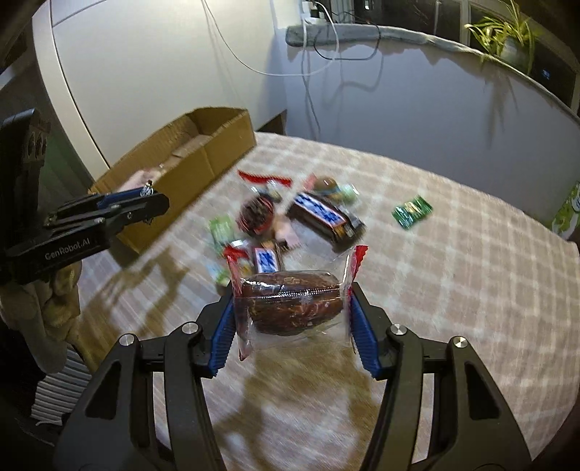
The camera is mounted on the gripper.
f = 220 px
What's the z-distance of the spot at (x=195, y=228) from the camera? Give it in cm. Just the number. 24.6
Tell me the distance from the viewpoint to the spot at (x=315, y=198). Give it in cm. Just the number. 22.2
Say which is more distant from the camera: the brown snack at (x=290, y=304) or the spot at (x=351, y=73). spot at (x=351, y=73)
